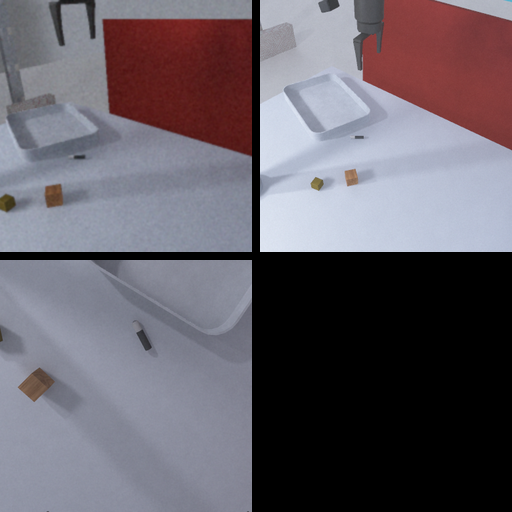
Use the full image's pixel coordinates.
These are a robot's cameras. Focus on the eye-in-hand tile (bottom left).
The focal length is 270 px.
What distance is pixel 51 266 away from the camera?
0.371 metres

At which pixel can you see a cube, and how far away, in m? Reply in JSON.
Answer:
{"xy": [36, 384], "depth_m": 0.396}

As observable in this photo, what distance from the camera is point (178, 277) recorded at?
361mm

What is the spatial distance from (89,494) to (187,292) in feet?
1.237

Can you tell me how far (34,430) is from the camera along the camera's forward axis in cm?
45.7

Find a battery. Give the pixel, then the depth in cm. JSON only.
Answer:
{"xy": [141, 335], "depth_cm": 38.3}

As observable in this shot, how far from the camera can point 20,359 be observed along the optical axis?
0.417 m

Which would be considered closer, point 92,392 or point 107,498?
point 92,392

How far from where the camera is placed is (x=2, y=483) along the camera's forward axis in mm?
496

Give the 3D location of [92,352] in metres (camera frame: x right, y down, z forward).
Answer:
(-0.048, -0.050, 0.406)

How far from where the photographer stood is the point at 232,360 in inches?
15.59

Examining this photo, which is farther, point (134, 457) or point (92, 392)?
point (134, 457)

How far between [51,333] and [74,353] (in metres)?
0.043

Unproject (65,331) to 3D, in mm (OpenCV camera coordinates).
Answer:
(-86, -77, 399)

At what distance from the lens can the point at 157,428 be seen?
44.1 cm

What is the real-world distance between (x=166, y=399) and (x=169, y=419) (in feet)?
0.116

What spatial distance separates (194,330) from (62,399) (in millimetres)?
226

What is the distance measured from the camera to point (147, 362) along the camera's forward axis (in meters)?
0.406
